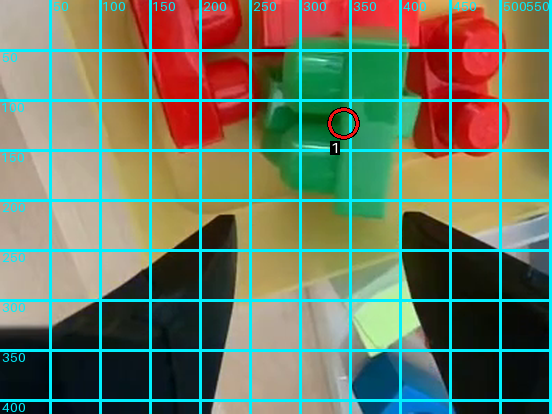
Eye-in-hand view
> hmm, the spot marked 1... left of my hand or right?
The spot marked 1? right.
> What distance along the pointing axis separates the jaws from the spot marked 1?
Still 4.9 cm.
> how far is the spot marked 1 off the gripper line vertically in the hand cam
A correction of 1.6 cm up.
